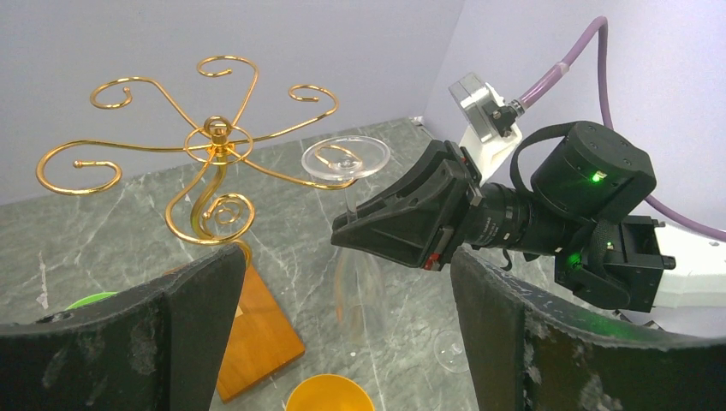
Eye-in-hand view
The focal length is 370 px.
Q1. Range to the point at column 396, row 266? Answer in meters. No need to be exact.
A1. 0.67 meters, roughly.

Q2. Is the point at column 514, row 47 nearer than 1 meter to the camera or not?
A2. yes

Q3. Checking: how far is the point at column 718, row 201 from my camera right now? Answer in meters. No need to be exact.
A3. It's about 0.56 meters away.

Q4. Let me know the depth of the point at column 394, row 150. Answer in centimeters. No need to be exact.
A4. Roughly 90 centimeters.

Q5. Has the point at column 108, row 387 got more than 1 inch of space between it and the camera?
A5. yes

